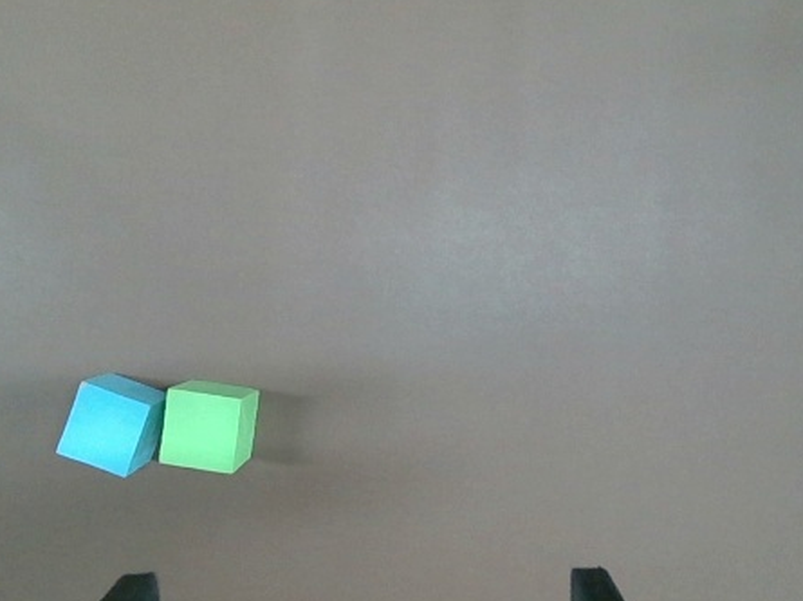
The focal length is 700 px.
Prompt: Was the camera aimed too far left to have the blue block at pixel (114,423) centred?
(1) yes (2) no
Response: 2

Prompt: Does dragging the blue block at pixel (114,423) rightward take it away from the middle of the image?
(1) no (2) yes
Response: 1

